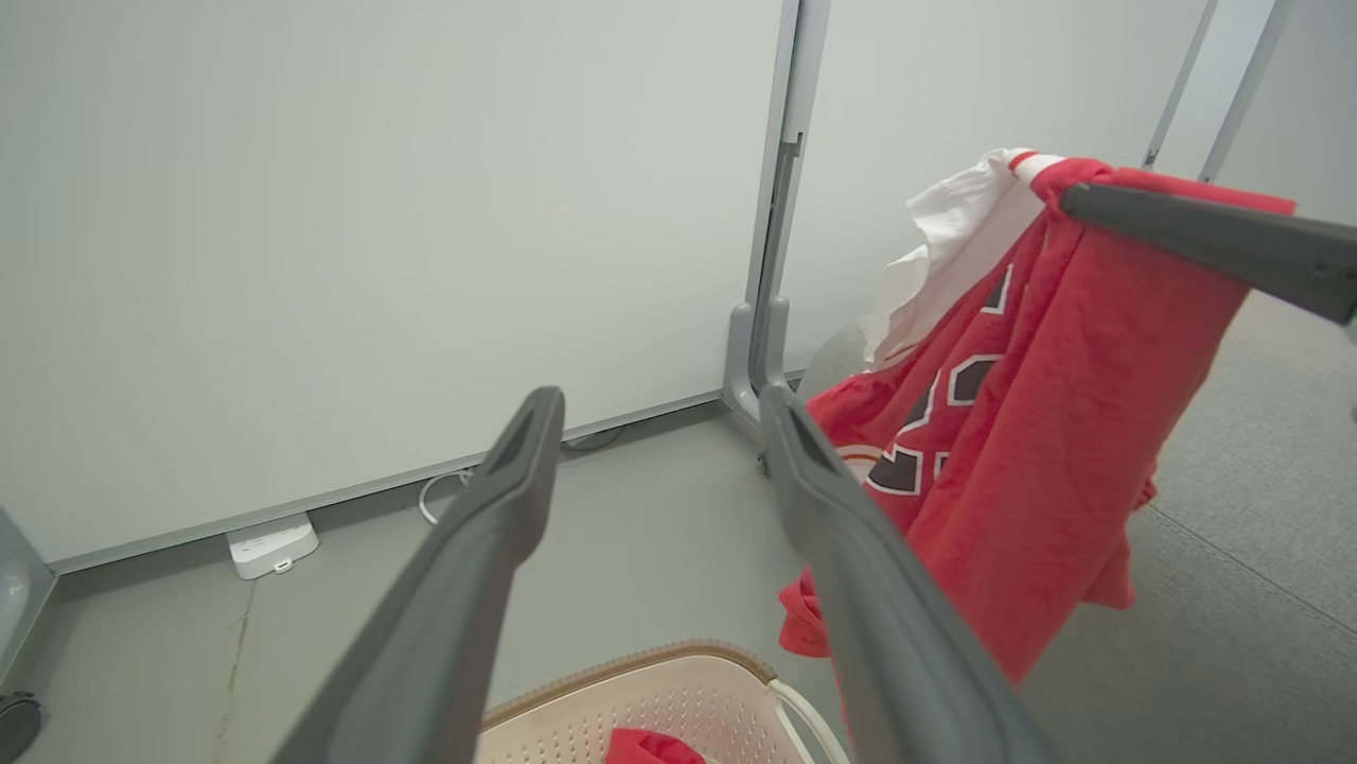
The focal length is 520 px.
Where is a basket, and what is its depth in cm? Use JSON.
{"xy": [694, 691], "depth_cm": 44.7}
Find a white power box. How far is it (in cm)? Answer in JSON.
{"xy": [276, 542], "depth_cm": 65.8}
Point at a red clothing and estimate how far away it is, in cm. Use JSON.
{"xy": [1010, 484], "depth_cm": 19.1}
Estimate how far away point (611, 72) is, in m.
0.600
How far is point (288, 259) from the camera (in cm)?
53.4
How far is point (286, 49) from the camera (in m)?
0.457
